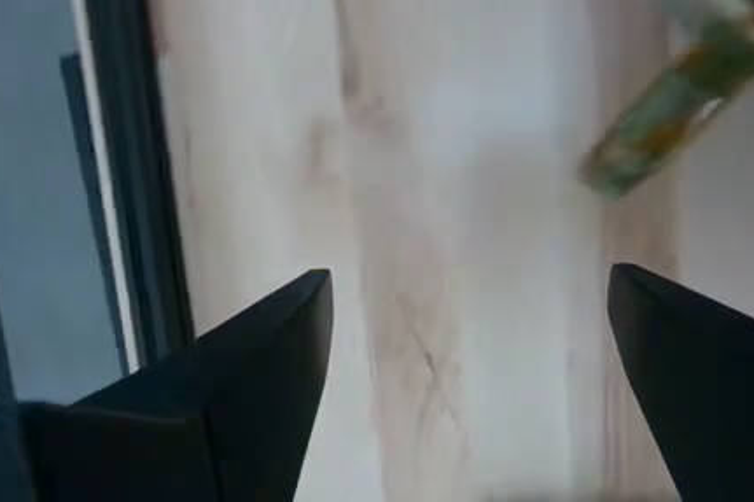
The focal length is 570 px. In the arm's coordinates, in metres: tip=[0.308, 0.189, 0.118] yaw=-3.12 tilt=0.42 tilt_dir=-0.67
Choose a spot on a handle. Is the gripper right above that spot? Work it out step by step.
Handle: pixel (711, 74)
Spot straight below the gripper: (544, 214)
Error right in the image ~ 0.045 m
Error up in the image ~ 0.042 m
Image right, in the arm's axes = (cos(yaw), sin(yaw)) = (cos(-3.12), sin(-3.12)) = (-1.000, -0.022)
Image up, in the arm's axes = (-sin(yaw), cos(yaw)) = (0.022, -1.000)
Move = error right * image right + error up * image up = 0.045 * (-1.000, -0.022) + 0.042 * (0.022, -1.000) = (-0.044, -0.043) m
New position = tip + move = (0.308, 0.189) + (-0.044, -0.043) = (0.264, 0.146) m
Length of the move = sqrt((-0.044)**2 + (-0.043)**2) = 0.062 m
Lined up (within 0.02 m)? 0.062 >= 0.02, so no
